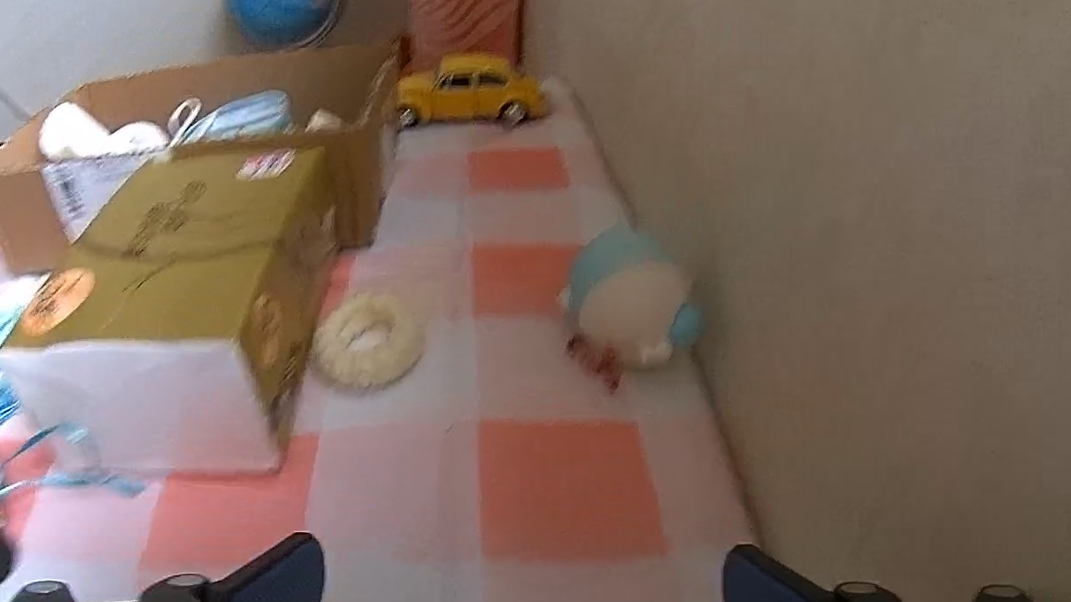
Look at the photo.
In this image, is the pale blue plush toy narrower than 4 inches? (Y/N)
Y

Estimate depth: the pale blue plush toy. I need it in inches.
9.0 inches

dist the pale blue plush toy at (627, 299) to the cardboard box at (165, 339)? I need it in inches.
6.0 inches

